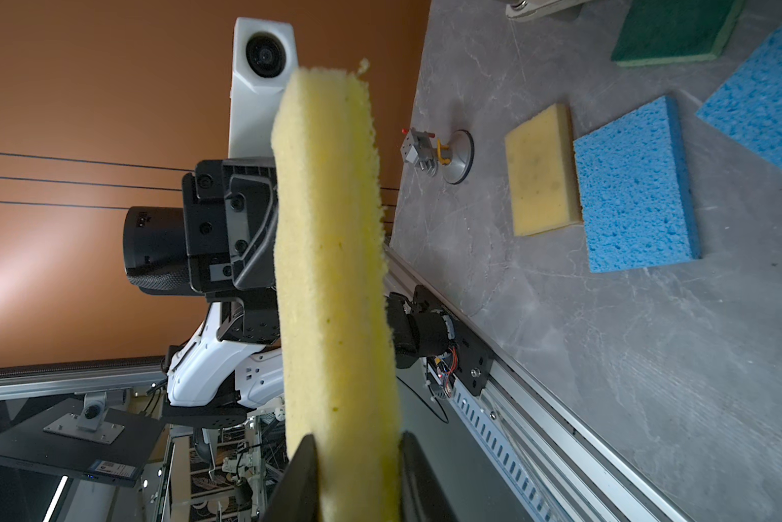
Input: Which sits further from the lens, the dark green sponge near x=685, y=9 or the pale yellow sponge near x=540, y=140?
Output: The pale yellow sponge
